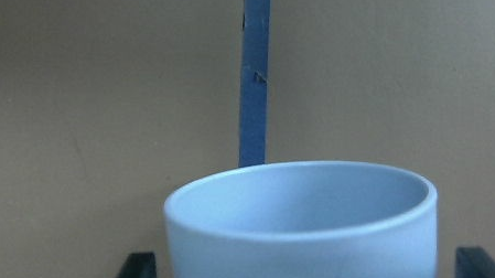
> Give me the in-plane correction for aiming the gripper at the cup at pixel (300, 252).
Left 0.1 in / up 0.7 in
